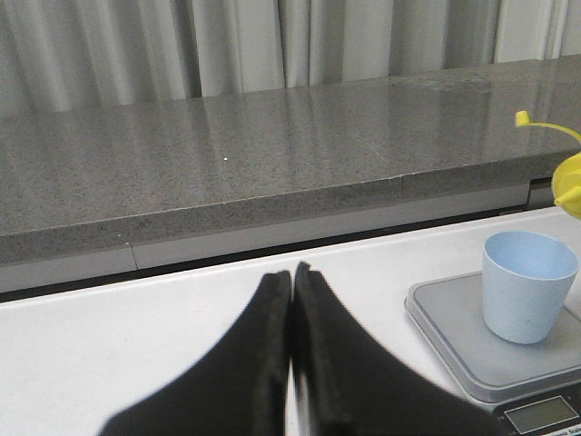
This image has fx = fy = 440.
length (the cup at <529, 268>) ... 0.10 meters
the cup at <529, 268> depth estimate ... 0.42 meters
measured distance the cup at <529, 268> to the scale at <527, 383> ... 0.10 meters
